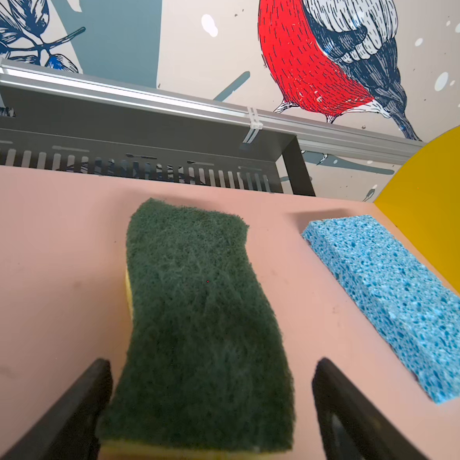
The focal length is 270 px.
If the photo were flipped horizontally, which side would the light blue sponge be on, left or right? left
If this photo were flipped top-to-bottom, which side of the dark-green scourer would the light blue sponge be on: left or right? right
